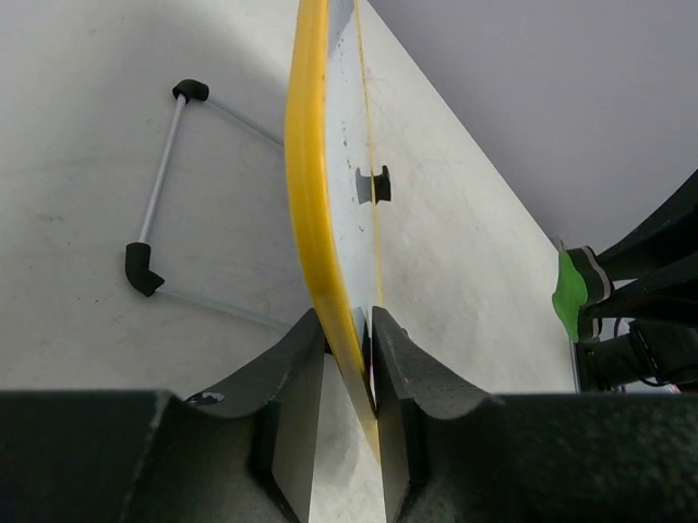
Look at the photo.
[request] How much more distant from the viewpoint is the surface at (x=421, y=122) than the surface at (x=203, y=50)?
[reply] 26.1cm
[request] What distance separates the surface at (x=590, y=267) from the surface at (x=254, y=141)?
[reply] 24.2cm
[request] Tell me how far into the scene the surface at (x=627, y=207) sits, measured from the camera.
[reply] 76.1cm
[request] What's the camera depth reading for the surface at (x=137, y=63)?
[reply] 26.1cm
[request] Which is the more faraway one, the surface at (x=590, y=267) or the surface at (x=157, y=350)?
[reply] the surface at (x=590, y=267)
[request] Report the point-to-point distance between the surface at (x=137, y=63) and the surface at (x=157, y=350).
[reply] 18.2cm
